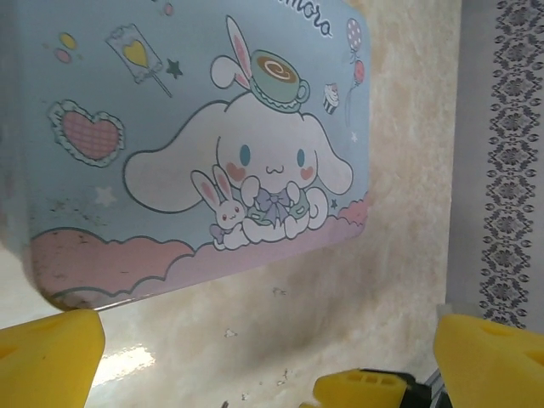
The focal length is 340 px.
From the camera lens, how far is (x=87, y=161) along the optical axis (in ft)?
0.297

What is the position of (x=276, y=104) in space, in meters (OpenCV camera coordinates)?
(0.004, -0.043, 0.142)

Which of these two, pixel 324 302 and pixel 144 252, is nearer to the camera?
pixel 144 252

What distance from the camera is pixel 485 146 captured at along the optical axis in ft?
1.970

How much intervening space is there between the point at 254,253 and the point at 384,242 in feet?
0.971

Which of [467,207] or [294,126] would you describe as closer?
[294,126]

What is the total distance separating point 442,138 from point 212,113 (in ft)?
1.671

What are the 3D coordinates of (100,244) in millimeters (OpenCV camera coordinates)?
(-47, 11, 94)

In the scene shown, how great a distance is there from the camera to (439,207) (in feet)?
1.749

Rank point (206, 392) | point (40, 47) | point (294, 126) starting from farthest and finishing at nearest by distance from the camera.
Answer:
point (206, 392) → point (294, 126) → point (40, 47)

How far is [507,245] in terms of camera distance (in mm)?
578

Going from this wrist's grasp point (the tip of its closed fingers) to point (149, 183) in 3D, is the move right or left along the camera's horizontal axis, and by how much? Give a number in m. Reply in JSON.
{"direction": "left", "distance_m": 0.037}

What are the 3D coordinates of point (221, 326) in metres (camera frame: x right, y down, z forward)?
(-0.030, 0.081, 0.224)

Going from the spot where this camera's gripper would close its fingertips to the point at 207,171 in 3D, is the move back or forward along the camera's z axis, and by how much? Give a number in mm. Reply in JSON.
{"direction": "forward", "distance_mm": 25}

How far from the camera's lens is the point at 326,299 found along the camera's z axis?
313 mm

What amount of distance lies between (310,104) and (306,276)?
0.169 metres

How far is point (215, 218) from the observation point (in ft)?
0.402

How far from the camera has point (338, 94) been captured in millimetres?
175

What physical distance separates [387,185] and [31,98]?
36.8 centimetres

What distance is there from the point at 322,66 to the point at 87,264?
5.31 inches

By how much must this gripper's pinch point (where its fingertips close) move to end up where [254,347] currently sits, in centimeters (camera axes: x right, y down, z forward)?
(-1.0, 7.0, 15.4)

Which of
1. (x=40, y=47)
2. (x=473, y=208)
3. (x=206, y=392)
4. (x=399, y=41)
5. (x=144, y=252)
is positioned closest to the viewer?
(x=40, y=47)

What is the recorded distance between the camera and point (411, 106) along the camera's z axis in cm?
43.2

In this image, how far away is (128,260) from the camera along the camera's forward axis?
10.0cm

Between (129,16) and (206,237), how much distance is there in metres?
0.073

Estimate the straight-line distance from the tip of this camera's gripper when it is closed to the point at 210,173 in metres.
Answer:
0.057

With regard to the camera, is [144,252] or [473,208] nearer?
[144,252]
